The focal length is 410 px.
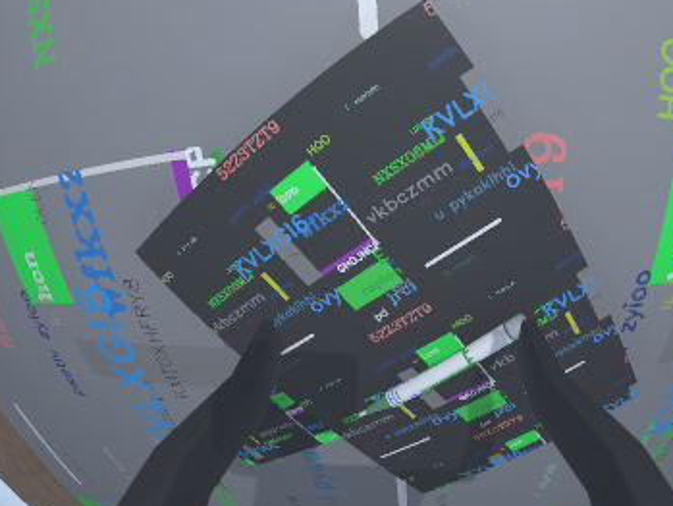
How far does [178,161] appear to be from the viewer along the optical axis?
0.16 m

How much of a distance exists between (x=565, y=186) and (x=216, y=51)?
147mm

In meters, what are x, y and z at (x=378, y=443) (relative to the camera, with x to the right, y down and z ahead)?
(0.022, 0.107, 0.213)

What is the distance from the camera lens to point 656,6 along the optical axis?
0.10m

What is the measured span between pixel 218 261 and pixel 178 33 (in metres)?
0.09

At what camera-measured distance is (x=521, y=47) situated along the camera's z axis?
0.403 ft

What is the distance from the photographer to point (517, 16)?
4.64 inches

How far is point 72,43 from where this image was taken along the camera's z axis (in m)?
0.14

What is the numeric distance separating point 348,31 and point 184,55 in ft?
0.21

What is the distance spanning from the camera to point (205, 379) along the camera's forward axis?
8.79 inches

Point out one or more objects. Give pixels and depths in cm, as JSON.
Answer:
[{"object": "card", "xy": [284, 431], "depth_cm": 23.6}, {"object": "book", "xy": [394, 257], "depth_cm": 15.6}, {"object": "pen", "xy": [450, 365], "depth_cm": 16.9}]

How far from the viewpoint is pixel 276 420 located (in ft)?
0.76

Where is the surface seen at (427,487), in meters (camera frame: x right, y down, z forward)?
(0.055, 0.155, 0.233)

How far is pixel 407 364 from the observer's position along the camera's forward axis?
0.594ft
